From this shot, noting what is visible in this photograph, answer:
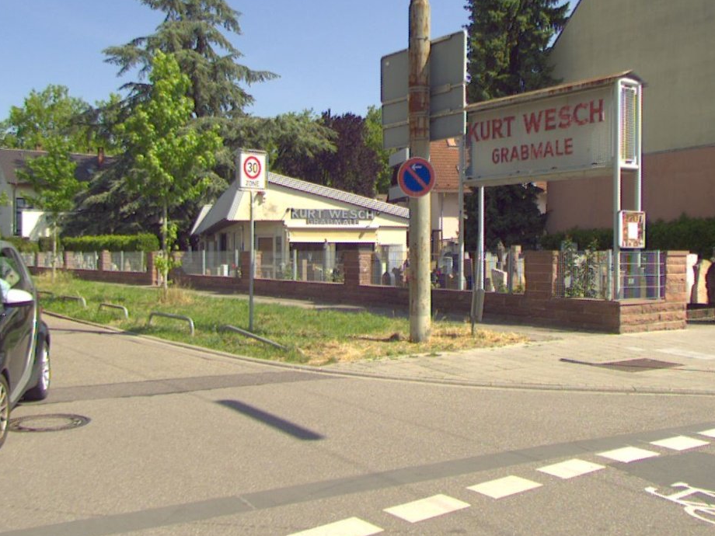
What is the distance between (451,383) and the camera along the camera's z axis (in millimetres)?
8874

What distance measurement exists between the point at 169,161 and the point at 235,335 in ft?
27.3

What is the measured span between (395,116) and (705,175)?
2001 centimetres

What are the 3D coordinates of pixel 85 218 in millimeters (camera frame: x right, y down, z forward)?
(-21974, -3827, 61052)

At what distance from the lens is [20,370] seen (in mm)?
6212

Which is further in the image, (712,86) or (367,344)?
(712,86)

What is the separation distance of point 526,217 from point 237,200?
13093 mm

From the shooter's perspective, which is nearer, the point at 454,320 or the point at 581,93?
the point at 454,320

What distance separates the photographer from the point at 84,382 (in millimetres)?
8198

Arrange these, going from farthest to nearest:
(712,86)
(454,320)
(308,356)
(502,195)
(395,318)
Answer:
(502,195) → (712,86) → (395,318) → (454,320) → (308,356)

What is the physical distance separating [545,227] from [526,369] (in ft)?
86.3

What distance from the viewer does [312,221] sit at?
2861 centimetres

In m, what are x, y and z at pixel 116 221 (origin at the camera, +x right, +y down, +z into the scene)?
(-19.48, -3.58, 61.15)

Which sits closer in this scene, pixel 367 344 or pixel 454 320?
pixel 367 344

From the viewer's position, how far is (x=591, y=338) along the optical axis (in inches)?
502

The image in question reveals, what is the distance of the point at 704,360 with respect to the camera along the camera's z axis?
1104 cm

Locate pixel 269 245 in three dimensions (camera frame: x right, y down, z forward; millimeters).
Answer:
(-3399, -837, 29165)

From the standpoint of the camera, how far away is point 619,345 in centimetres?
1203

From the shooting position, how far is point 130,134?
18450 mm

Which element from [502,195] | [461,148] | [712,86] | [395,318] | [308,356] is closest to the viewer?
[308,356]

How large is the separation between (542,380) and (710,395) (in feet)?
5.58

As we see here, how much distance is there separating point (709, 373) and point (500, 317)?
6.49 m

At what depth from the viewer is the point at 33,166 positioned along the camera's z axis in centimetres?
2836
